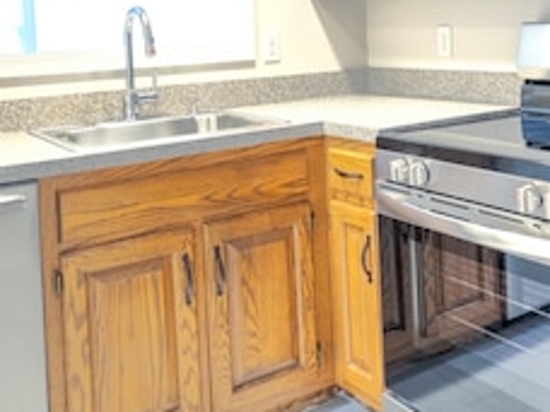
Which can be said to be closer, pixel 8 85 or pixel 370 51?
pixel 8 85

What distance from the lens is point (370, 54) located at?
3292 millimetres

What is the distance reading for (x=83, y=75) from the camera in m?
2.79

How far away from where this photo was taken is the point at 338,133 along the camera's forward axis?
2448mm

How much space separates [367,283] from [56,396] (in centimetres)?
84

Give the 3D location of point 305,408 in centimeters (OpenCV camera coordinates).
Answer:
(10, 61, 268)

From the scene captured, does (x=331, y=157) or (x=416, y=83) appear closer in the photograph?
(x=331, y=157)

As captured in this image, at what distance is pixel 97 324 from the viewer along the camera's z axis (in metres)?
2.24

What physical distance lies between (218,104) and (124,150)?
82 cm

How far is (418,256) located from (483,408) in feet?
1.29

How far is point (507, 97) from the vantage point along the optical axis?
8.54 feet

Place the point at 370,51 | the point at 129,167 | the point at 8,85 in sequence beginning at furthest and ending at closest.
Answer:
the point at 370,51
the point at 8,85
the point at 129,167

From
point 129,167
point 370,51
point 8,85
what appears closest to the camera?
point 129,167

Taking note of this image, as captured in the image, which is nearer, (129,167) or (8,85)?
(129,167)

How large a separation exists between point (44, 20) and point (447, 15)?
5300 millimetres

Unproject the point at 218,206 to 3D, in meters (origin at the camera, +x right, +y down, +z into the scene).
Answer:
(-0.15, 0.00, 2.38)

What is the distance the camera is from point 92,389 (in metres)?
2.25

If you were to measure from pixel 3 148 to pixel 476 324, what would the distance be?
1.30m

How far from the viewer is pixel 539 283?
1741 millimetres

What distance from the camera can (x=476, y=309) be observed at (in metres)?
1.95

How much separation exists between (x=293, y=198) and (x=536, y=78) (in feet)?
2.59

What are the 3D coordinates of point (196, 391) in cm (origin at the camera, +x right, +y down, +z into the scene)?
(-20, 50, 241)

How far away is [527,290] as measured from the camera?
1782mm
